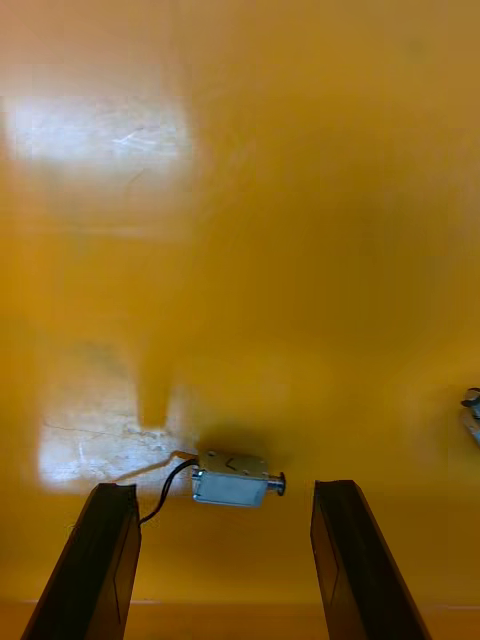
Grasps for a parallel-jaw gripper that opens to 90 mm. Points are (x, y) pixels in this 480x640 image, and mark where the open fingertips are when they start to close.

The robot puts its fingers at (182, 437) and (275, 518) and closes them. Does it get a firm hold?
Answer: Yes

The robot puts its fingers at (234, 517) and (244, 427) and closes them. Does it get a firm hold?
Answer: Yes

